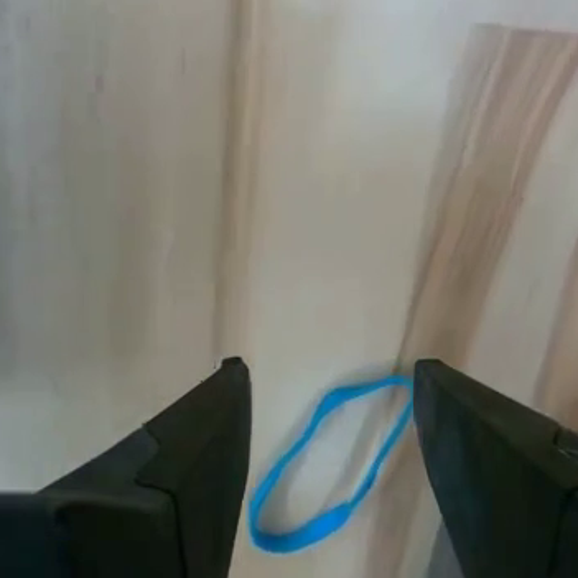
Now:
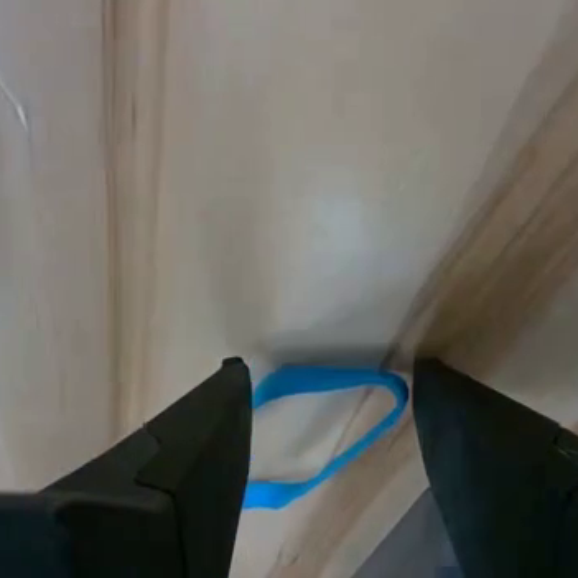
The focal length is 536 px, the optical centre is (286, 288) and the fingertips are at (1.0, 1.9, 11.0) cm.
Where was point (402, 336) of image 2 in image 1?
[404, 345]
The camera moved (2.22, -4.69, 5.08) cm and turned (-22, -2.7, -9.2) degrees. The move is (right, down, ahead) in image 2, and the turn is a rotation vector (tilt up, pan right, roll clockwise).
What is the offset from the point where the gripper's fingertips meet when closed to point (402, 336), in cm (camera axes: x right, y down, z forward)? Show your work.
In image 1: (404, 345)
Lens distortion: small
Without the rotation = (404, 345) rotated by (22, 2.7, 9.2) degrees = (441, 157)
Disparity in y = 157 - 336 = -179 px
Pixels from centre = 157 - 288 = -131 px
Depth = (focal length * move down - pixels from centre * move ahead) / disparity = (536 * (-4.69) - (-131) * 5.08) / (-179) = (-2513.84 - (-665.48)) / (-179) = -1848.36 / (-179) = 10.3 cm
Right of the camera = (x - centre x) * depth / focal length = (402 - 286) * 10.3 / 536 = 2.2 cm
Down from the camera = (y - centre y) * depth / focal length = (336 - 288) * 10.3 / 536 = 0.9 cm
From the fingertips = (right, down, depth) - fingertips = (2.2, 0.9, 10.3) - (1.0, 1.9, 11.0) = (1.2, -1.0, -0.7) cm
Between the fingers? maybe
